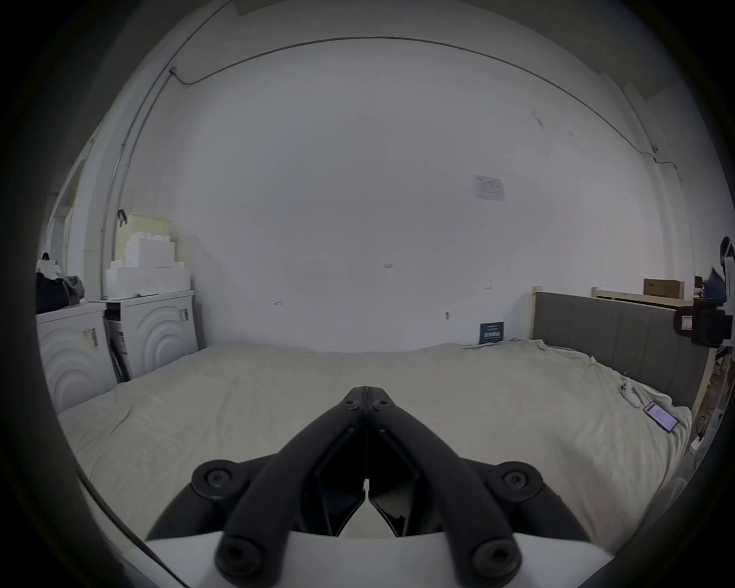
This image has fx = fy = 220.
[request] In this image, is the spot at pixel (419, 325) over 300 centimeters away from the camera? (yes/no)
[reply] No
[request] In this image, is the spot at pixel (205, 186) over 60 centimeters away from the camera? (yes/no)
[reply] Yes
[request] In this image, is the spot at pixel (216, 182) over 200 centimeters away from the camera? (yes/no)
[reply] No
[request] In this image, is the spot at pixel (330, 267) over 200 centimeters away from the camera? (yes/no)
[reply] No
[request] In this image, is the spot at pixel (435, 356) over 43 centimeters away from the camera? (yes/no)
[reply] Yes
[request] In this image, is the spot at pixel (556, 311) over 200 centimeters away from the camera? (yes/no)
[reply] No
